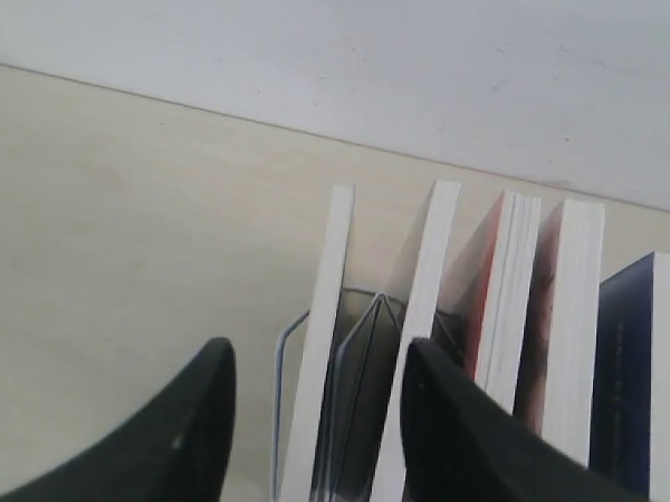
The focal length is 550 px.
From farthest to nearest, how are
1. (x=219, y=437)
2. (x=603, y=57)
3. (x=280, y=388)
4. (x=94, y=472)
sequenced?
(x=280, y=388) > (x=603, y=57) > (x=219, y=437) > (x=94, y=472)

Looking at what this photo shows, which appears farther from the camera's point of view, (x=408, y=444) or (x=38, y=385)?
(x=38, y=385)

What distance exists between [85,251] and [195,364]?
0.43 m

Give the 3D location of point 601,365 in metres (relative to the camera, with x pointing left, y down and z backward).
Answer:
(-0.122, 0.052, -0.259)

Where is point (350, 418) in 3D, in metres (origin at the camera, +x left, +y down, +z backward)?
(-0.011, 0.125, -0.415)

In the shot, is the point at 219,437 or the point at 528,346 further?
the point at 528,346

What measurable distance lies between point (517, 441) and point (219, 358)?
2.08 inches

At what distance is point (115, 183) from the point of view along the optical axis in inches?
20.19

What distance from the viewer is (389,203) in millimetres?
493

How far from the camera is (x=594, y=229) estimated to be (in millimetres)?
241

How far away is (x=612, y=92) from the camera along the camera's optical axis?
0.38 m

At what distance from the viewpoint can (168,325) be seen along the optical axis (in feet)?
1.49

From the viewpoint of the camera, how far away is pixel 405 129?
47.9 cm

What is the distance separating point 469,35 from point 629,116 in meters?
0.13

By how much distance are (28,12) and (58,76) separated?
0.295 ft

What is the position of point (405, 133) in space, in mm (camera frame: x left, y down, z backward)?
(-63, -104, -484)

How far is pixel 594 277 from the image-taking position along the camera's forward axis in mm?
232

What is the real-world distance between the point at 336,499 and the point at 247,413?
8.9 cm

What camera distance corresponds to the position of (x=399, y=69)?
1.360 feet

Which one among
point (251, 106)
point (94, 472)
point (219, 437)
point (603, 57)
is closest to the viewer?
point (94, 472)

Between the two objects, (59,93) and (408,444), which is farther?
(59,93)

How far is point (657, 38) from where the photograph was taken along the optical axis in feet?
1.08
